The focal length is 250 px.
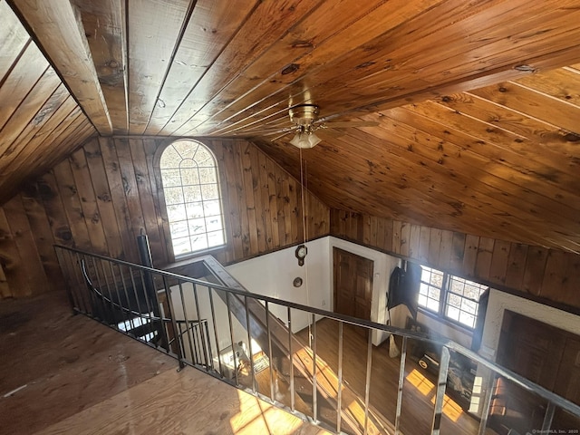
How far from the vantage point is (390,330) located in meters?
1.21

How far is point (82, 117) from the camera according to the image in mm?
1704

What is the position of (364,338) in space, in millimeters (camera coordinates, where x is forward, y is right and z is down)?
(5383, 1616, 2616)

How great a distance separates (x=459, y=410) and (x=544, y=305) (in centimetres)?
223

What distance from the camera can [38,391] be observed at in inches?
73.9

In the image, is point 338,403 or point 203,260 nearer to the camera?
point 338,403

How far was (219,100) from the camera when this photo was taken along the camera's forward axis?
1.42 m

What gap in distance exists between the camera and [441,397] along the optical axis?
1.18 m

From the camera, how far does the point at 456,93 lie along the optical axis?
137 centimetres

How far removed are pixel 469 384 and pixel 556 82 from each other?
15.2 ft

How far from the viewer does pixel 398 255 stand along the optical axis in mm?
4379

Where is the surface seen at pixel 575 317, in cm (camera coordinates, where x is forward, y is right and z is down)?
(278, 319, 112)

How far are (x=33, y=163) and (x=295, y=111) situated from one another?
2266 mm

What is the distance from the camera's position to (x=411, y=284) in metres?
5.08

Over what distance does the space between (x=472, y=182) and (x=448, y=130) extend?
787mm

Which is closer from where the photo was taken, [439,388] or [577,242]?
[439,388]

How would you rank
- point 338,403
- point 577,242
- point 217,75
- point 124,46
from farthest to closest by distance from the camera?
point 577,242
point 338,403
point 217,75
point 124,46

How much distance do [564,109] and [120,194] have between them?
163 inches

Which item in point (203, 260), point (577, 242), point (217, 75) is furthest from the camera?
point (203, 260)

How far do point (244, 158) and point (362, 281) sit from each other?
11.1 feet

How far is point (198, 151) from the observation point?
3.84 meters

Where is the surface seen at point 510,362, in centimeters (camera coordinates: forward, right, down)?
(341, 302, 198)

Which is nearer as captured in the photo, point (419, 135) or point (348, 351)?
point (419, 135)
